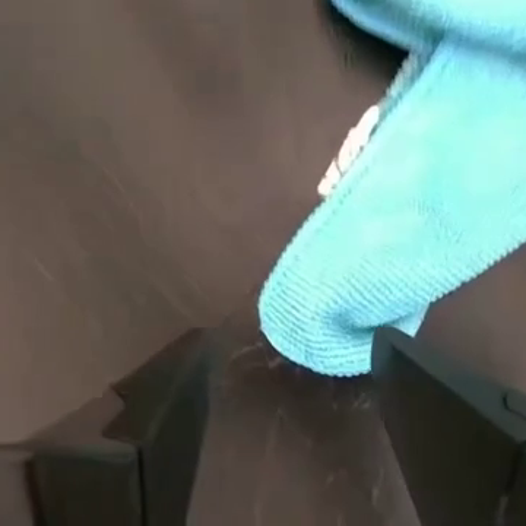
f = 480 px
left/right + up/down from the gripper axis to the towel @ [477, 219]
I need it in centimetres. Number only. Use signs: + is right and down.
[5.6, -2.1]
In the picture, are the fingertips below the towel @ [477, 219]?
yes
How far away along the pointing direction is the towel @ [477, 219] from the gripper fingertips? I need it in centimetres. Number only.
3.6
